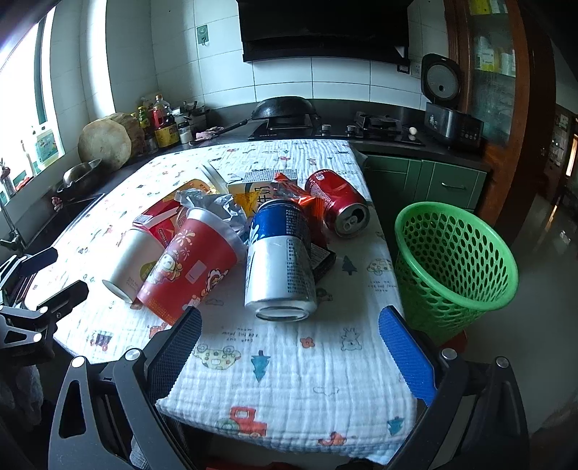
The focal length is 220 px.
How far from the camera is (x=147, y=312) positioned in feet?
0.749

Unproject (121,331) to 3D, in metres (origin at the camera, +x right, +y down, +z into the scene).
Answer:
(-0.208, 0.106, 0.206)

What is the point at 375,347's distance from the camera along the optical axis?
0.187 m

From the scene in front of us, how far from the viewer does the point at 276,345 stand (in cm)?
19.9

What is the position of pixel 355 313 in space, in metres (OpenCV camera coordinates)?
(0.070, 0.071, 0.218)

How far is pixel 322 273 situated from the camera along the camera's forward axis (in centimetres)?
25.3

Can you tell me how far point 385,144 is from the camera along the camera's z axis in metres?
0.721

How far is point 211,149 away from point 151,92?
856 mm

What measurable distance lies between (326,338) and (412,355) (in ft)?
0.455

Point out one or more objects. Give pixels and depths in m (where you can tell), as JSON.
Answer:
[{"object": "wok", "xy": [284, 107], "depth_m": 0.865}, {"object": "rice cooker", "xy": [443, 85], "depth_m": 0.736}, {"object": "green mesh bin", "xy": [455, 268]}, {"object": "red can", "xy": [338, 206], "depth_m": 0.274}, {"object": "round wooden board", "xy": [105, 145]}, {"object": "red cup", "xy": [192, 268], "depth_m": 0.202}]

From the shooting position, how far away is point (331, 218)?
0.283 m

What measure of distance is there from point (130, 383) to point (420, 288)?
35.8 centimetres

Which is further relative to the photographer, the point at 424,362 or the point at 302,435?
the point at 302,435

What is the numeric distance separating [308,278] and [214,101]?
136.1 centimetres

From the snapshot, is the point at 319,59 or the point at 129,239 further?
the point at 319,59

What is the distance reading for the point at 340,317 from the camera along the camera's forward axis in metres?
0.217

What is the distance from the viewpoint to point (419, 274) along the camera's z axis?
26.9cm

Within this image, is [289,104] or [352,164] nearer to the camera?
[352,164]
